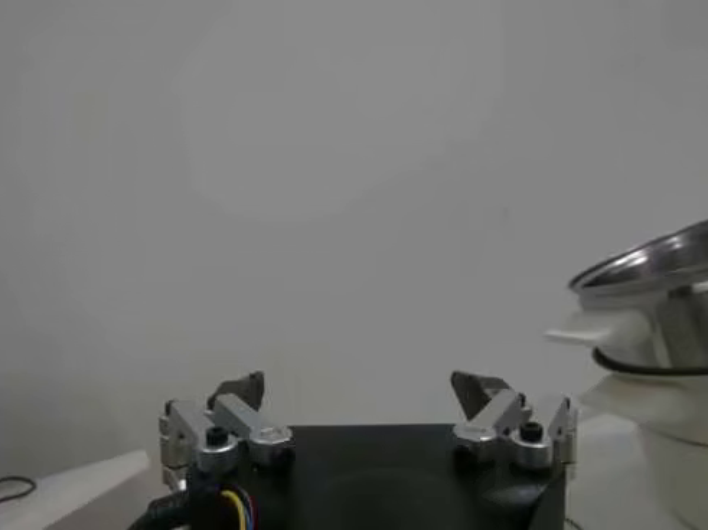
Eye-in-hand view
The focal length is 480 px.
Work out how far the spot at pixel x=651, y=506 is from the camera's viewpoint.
Close to 43.7 centimetres.
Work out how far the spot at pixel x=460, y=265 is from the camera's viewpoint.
Close to 67.7 centimetres.
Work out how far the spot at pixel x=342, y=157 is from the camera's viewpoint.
Close to 67.4 centimetres.
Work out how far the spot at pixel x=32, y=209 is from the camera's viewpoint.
Close to 69.1 centimetres.
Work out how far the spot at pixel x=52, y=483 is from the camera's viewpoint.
Close to 52.6 centimetres.
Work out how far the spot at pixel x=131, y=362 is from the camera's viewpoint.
Close to 69.9 centimetres.
